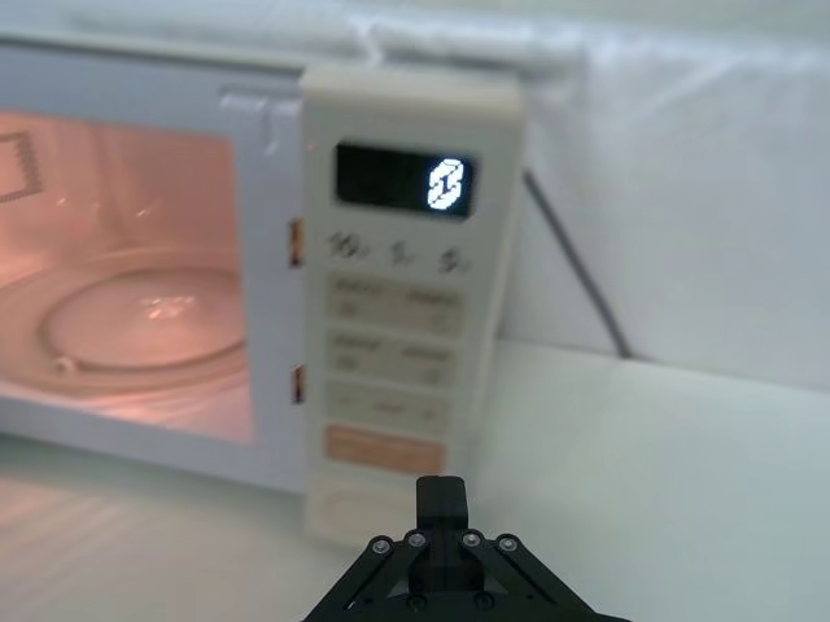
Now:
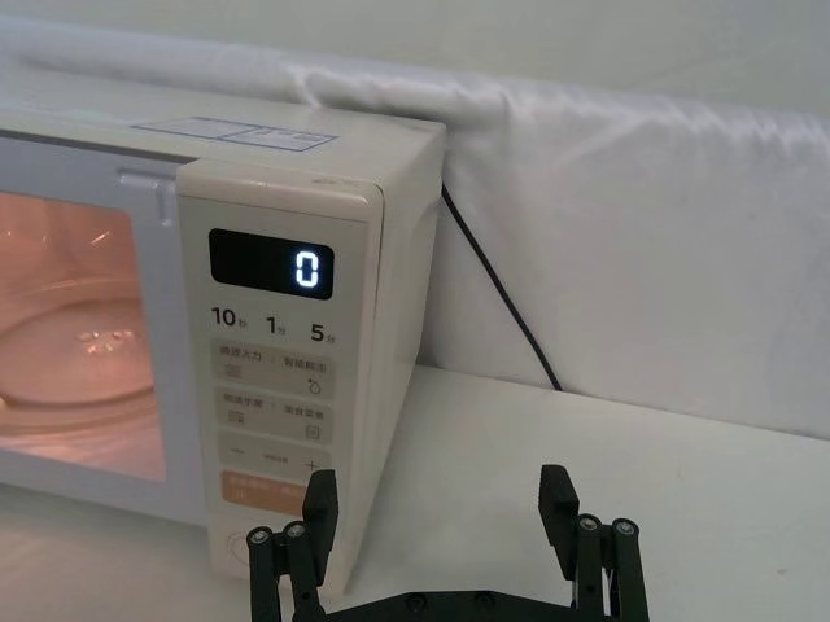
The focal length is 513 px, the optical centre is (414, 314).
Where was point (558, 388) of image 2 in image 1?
[627, 355]
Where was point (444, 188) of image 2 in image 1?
hidden
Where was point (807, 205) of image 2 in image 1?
out of view
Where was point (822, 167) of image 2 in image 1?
out of view
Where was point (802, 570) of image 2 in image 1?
out of view
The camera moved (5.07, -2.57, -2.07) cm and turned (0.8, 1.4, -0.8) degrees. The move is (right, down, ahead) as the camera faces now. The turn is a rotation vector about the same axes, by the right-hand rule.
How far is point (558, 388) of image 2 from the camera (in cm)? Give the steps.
Same point in image 1: (627, 355)
Lens distortion: small
Without the rotation = (627, 355) rotated by (-0.8, -1.4, 0.8) degrees = (612, 365)
Disparity in x = 612 - 558 = 54 px
Pixels from centre = 612 - 414 = 198 px
Depth = (focal length * move right - pixels from centre * move ahead) / disparity = (513 * 5.07 - 198 * (-2.07)) / 54 = (2600.91 - (-409.86)) / 54 = 3010.77 / 54 = 55.8 cm
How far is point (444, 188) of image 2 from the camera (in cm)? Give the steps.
Same point in image 1: hidden, so can't triangulate
Depth ~ 47.7 cm
